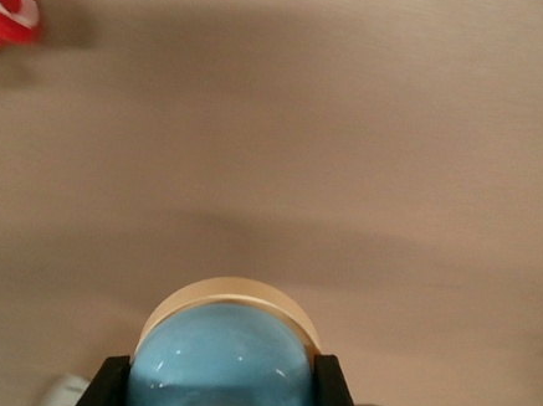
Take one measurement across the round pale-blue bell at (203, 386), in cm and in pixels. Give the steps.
True size ≈ 5.4 cm
Edges: (128, 382), (314, 392)
Size in the image = √((314 - 128)² + (392 - 382)²) = 186 px
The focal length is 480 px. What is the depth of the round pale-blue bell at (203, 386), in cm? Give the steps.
Depth = focal length · true size / size in the image = 480 · 5.4 / 186 = 13.9 cm
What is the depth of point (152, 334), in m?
0.142
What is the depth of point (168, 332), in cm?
13.8
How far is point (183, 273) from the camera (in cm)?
24.2
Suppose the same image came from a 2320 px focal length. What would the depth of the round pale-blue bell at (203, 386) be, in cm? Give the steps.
Depth = focal length · true size / size in the image = 2320 · 5.4 / 186 = 67.4 cm
